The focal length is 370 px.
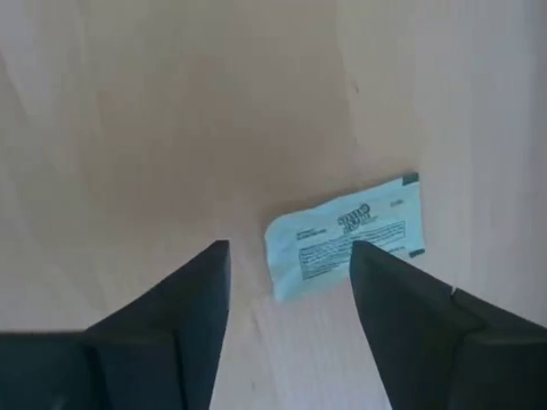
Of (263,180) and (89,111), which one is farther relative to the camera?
(263,180)

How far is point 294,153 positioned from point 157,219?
0.164 ft

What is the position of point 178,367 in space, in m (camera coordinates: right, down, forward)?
(-0.017, 0.029, 0.064)

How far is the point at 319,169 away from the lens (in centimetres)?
12.9

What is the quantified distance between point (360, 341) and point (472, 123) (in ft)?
0.32

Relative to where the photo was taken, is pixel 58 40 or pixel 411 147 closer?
pixel 58 40

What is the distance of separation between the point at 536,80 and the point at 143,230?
6.05 inches

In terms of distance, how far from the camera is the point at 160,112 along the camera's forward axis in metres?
0.11

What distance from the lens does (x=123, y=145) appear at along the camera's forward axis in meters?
0.11

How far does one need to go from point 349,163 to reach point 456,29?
2.26 inches

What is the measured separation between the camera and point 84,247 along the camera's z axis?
0.11 metres

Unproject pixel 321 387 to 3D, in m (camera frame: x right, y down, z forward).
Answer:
(0.021, 0.080, 0.162)

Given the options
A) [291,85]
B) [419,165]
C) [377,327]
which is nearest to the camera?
[377,327]

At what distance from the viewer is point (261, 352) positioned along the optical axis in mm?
146

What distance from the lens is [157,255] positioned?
12.2cm

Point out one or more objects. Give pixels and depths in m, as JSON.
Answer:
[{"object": "green packet", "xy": [350, 232], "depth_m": 0.141}]

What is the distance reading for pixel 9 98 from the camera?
3.76 inches

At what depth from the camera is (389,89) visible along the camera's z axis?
0.13m
